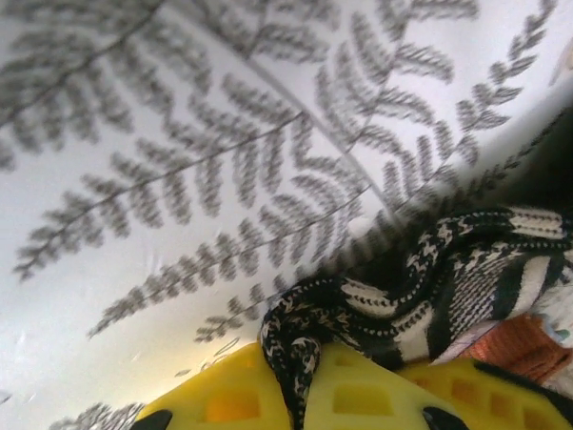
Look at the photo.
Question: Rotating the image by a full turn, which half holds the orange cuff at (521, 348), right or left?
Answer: right

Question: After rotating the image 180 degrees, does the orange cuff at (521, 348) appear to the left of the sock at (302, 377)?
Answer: yes

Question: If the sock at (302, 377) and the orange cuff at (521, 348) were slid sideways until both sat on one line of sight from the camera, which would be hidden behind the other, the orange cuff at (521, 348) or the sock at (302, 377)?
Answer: the orange cuff

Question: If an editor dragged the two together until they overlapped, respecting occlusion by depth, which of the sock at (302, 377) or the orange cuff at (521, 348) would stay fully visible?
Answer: the sock

